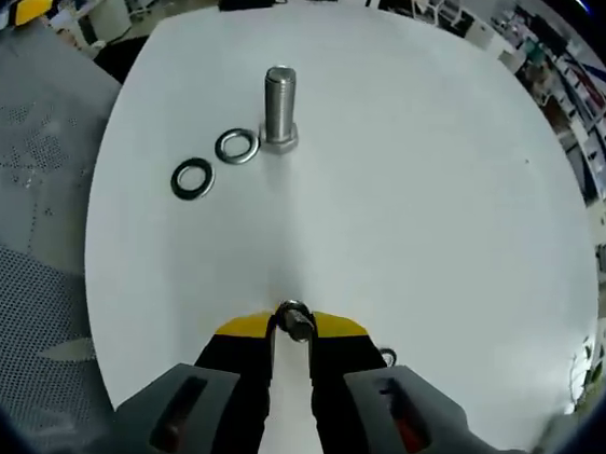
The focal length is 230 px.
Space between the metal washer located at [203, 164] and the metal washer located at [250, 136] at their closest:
1 centimeter
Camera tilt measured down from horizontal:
71°
